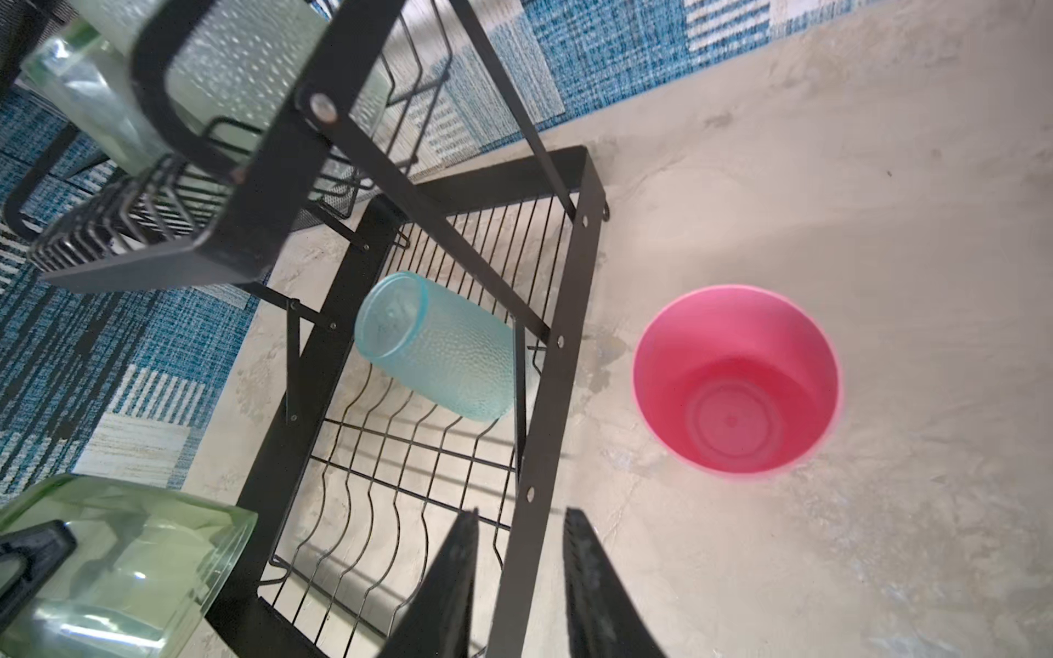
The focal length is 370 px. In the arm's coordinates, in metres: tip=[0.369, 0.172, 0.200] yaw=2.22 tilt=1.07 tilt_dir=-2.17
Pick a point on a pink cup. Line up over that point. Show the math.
Pink cup: at (735, 379)
Spot straight below the gripper: (660, 544)
Error right in the image ≈ 0.065 m
Error up in the image ≈ 0.087 m
Image right, in the arm's axes = (cos(yaw), sin(yaw)) = (cos(2.22), sin(2.22)) = (-0.605, 0.797)
Image up, in the arm's axes = (-sin(yaw), cos(yaw)) = (-0.797, -0.605)
Move = error right * image right + error up * image up = 0.065 * (-0.605, 0.797) + 0.087 * (-0.797, -0.605) = (-0.109, -0.001) m
Target = tip + move = (0.369, 0.172) + (-0.109, -0.001) = (0.260, 0.171) m
Length of the move = sqrt((-0.109)^2 + (-0.001)^2) = 0.109 m
Lined up before the move (within 0.02 m)? 0.109 >= 0.02, so no
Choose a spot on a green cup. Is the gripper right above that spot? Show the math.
Green cup: at (114, 557)
Spot straight below the gripper: (660, 544)
Error right in the image ≈ -0.207 m
Error up in the image ≈ -0.005 m
Image right, in the arm's axes = (cos(yaw), sin(yaw)) = (cos(2.22), sin(2.22)) = (-0.605, 0.797)
Image up, in the arm's axes = (-sin(yaw), cos(yaw)) = (-0.797, -0.605)
Move = error right * image right + error up * image up = -0.207 * (-0.605, 0.797) + (-0.005) * (-0.797, -0.605) = (0.129, -0.162) m
Target = tip + move = (0.369, 0.172) + (0.129, -0.162) = (0.498, 0.010) m
Length of the move = sqrt(0.129^2 + (-0.162)^2) = 0.207 m
Lined up (within 0.02 m)? 0.207 >= 0.02, so no
